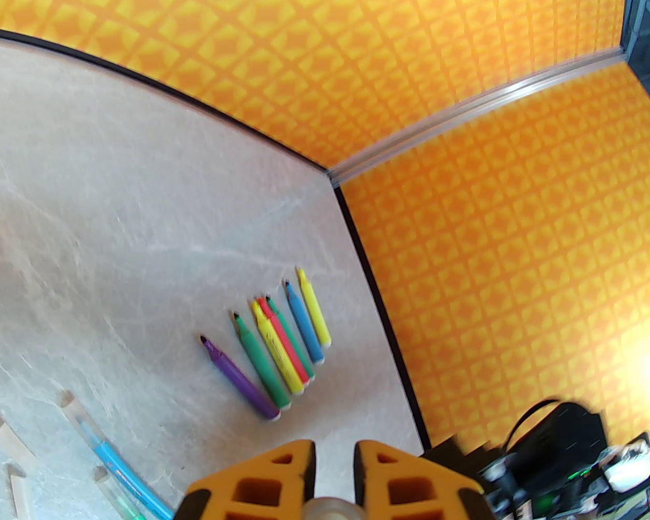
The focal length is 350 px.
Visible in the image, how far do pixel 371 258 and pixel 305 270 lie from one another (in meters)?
0.323

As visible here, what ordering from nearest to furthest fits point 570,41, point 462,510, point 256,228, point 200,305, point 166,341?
point 462,510, point 166,341, point 200,305, point 256,228, point 570,41

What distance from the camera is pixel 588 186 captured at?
59.3cm

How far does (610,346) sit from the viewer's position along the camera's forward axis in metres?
0.546

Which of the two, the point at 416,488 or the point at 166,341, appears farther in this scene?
the point at 166,341

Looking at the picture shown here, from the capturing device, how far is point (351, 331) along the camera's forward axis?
0.597 metres

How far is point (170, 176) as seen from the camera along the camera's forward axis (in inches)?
14.45

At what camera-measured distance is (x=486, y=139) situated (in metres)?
0.715

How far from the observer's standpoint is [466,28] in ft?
1.565

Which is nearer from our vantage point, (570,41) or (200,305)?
(200,305)

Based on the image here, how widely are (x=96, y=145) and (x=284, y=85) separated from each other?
34.6 centimetres

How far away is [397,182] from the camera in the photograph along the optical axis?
2.677ft

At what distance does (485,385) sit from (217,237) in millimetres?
643

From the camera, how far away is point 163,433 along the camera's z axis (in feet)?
0.777

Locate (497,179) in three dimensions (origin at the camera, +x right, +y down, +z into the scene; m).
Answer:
(0.389, -0.186, 0.702)

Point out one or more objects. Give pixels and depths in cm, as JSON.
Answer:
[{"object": "whitish pen cap", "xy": [330, 512], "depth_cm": 5.5}]

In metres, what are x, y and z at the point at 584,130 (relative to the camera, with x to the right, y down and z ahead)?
(0.612, -0.316, 0.593)

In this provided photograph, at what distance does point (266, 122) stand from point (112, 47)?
0.340 m
